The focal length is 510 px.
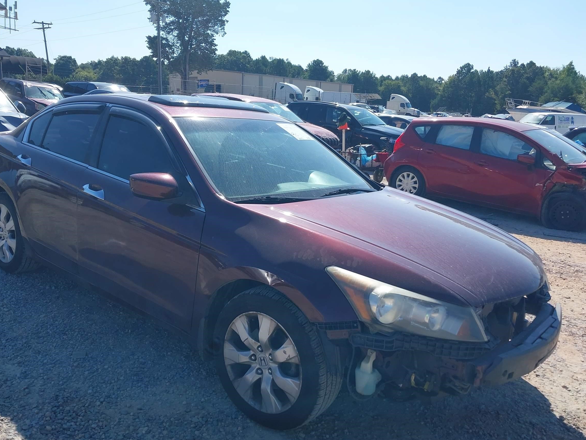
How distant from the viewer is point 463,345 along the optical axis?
247 cm

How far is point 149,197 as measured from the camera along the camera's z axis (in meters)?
3.16

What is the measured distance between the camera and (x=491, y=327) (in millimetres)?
2768

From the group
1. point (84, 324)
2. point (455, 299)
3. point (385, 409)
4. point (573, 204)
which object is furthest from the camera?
point (573, 204)

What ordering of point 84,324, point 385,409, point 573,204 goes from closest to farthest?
1. point 385,409
2. point 84,324
3. point 573,204

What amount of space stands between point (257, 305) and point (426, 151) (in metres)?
7.49

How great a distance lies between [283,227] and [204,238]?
50 cm

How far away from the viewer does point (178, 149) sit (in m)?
3.35

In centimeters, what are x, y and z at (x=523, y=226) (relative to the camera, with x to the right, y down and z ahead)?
(376, 10, 848)

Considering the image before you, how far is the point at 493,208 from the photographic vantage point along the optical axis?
29.2ft

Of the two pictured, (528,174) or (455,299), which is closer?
(455,299)

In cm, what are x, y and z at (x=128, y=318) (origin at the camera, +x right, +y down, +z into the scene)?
(-134, 80, 413)

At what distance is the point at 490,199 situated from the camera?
29.0ft

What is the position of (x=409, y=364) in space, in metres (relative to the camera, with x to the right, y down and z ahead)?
(0.57, 0.71, 2.53)

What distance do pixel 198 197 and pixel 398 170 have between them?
24.0 feet

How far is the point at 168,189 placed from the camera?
3.11 metres

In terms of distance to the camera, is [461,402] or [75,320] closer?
[461,402]

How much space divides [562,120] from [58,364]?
2575 centimetres

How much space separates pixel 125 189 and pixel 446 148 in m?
7.06

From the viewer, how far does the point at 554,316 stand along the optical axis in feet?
9.92

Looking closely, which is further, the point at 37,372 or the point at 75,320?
the point at 75,320

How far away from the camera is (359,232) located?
115 inches

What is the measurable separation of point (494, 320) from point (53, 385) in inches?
104
